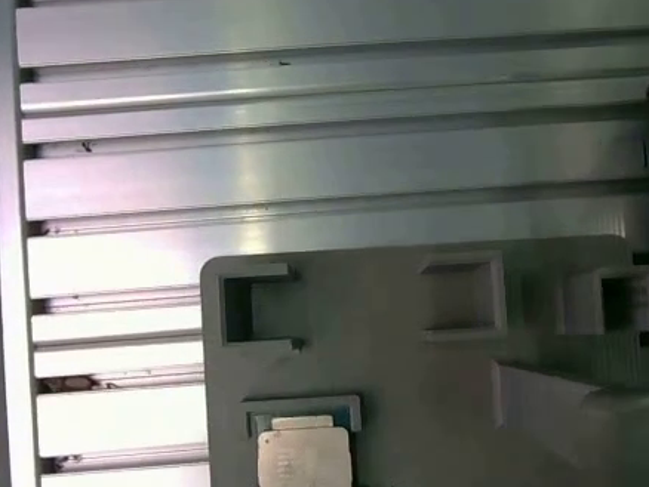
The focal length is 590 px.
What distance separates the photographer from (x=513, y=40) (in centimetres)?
31.1

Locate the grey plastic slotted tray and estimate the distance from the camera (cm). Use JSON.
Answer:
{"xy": [454, 378], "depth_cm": 28.2}

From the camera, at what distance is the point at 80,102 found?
0.32 m

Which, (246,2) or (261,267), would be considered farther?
(246,2)

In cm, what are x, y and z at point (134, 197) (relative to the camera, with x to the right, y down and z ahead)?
(-9.6, -2.3, 30.7)

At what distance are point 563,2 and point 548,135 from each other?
7.2cm

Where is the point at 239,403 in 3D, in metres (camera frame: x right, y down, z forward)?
(-0.041, 0.077, 0.281)

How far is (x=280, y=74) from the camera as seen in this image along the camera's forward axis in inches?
12.31

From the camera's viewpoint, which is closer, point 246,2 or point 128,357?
point 128,357

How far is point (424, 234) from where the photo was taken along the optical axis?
297 millimetres

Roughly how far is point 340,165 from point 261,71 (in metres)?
0.06

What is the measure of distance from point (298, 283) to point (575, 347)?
0.467 ft

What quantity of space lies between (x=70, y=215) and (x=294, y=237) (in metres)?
0.12

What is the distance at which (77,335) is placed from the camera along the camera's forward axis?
30.0cm

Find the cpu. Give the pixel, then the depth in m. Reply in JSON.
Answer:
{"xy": [303, 469], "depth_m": 0.265}

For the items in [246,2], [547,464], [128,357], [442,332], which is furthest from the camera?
[246,2]

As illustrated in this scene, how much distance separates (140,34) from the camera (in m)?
0.32

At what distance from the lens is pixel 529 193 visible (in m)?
0.30

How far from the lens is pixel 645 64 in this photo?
30.5cm
